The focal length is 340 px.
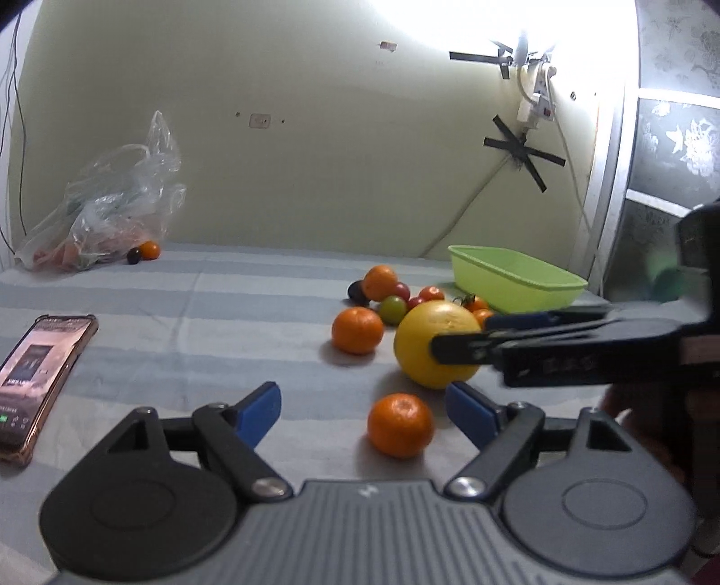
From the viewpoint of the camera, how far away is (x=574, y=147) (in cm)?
60.5

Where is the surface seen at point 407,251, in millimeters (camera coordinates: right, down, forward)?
(74, -110, 626)

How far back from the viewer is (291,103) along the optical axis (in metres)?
0.46

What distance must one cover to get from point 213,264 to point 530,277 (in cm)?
47.8

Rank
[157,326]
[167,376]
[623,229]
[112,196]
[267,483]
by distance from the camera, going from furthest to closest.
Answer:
[623,229] → [112,196] → [157,326] → [167,376] → [267,483]

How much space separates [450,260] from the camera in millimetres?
655

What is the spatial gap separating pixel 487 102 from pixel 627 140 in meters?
0.39

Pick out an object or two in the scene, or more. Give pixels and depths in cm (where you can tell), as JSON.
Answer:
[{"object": "small orange", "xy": [399, 425], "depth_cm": 16.9}, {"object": "taped power strip", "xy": [536, 99], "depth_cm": 47.4}, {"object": "phone", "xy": [36, 374]}, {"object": "fruit", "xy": [424, 340], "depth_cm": 21.4}]

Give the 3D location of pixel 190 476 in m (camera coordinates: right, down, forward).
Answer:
(-0.037, 0.035, 0.057)

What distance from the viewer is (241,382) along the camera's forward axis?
21.2 centimetres

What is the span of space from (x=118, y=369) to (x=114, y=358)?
0.051ft

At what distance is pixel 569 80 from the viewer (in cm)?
52.9

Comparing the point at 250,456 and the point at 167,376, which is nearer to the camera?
the point at 250,456

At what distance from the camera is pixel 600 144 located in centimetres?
59.4

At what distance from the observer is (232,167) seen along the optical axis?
48.4cm

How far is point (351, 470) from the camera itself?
0.16 m

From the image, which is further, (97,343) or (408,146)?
(408,146)

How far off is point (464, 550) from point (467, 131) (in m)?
0.65
